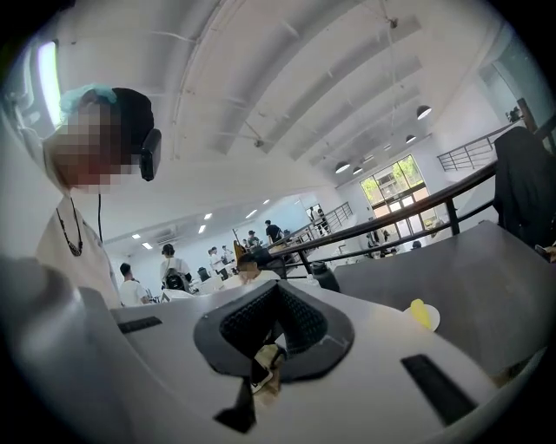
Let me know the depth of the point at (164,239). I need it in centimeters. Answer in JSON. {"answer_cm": 504}
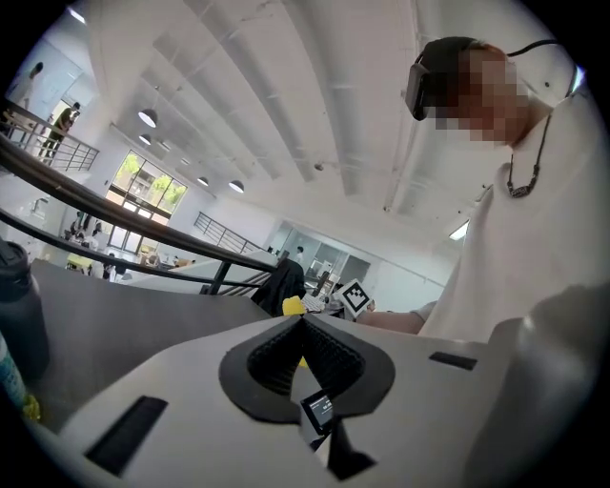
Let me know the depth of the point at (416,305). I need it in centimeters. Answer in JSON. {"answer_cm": 274}
